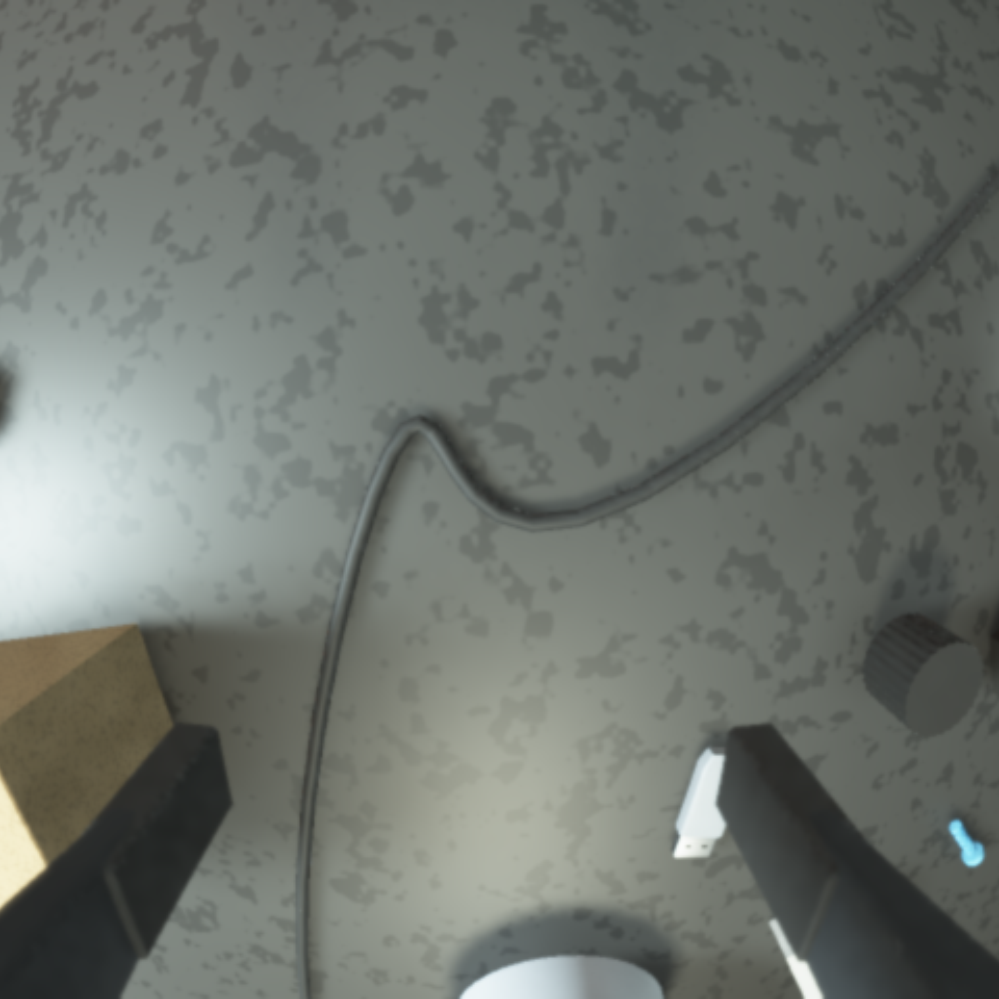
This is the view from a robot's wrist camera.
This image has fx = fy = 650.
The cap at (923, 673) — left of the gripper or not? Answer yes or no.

no

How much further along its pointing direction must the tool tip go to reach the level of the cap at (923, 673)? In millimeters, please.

72 mm

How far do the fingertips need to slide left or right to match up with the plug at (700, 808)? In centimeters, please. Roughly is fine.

right: 8 cm

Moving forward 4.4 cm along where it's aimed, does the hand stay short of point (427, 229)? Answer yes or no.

yes

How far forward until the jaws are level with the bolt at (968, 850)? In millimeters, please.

94 mm

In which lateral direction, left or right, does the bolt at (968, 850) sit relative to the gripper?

right

